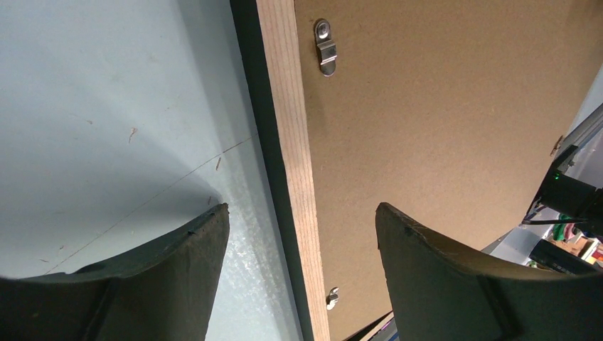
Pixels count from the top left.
**Question:** Is the small metal clip at column 325, row 44 sitting left or right of the fingertips? Reply in plain English.
**Answer:** Hmm, right.

